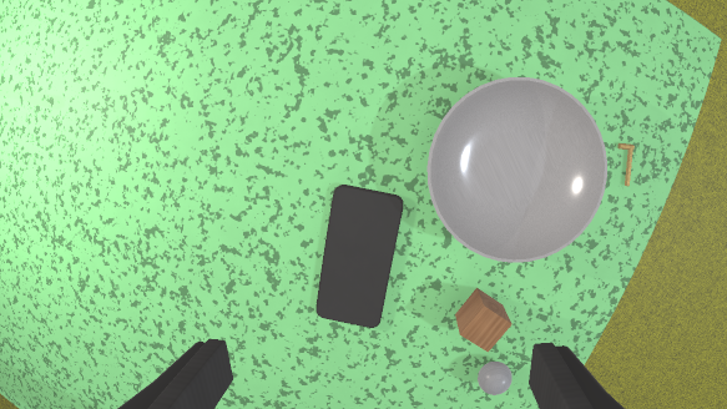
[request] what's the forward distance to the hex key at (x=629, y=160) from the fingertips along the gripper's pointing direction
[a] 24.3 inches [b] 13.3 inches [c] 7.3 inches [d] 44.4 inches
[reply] [b]
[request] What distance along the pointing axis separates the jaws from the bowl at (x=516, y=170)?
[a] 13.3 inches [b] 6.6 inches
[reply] [a]
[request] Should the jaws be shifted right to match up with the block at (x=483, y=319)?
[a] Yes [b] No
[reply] [a]
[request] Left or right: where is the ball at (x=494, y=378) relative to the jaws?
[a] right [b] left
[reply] [a]
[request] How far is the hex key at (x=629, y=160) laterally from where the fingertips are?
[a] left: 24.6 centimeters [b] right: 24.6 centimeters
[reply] [b]
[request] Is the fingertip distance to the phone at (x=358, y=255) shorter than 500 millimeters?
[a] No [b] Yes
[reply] [b]
